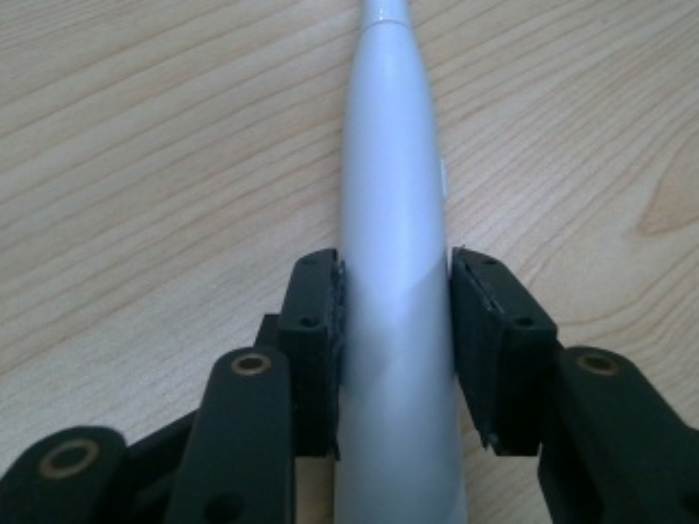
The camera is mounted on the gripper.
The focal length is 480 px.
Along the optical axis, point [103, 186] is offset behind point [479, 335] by 0.05 metres.
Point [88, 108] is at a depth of 0.14 metres.
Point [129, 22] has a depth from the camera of 0.15 metres.
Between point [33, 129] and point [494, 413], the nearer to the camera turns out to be point [494, 413].
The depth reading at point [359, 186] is 0.10 metres.
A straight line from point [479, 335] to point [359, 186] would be 0.04 metres long.
